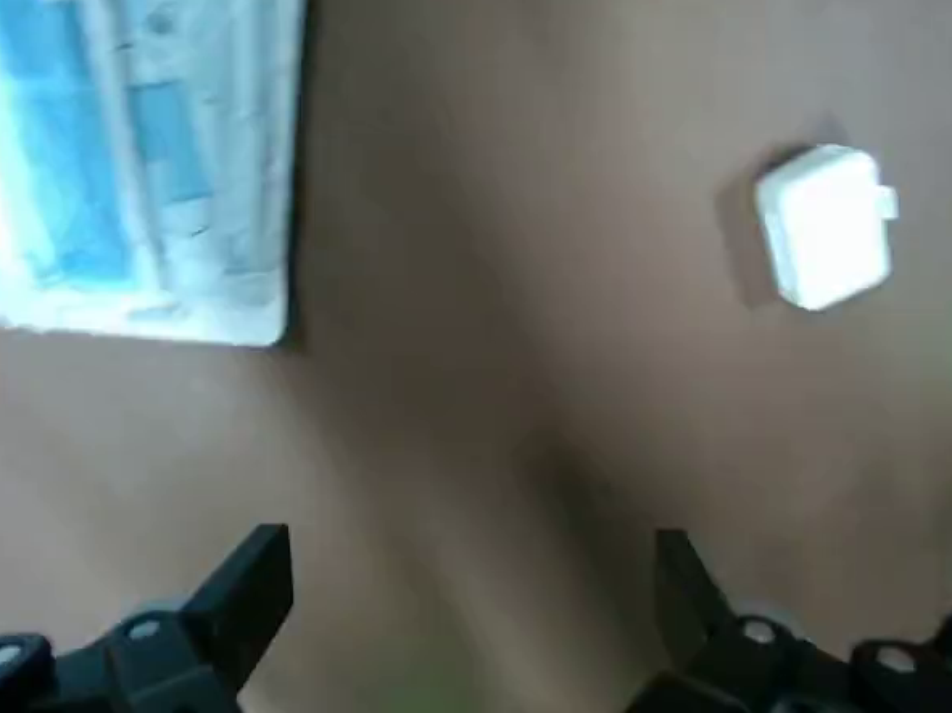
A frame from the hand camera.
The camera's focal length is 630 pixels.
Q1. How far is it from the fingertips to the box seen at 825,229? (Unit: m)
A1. around 0.386 m

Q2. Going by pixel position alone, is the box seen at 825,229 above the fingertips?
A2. yes

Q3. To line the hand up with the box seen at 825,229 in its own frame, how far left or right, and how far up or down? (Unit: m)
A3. right 0.226 m and up 0.089 m

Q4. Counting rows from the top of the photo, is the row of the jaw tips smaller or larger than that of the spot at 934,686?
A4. smaller

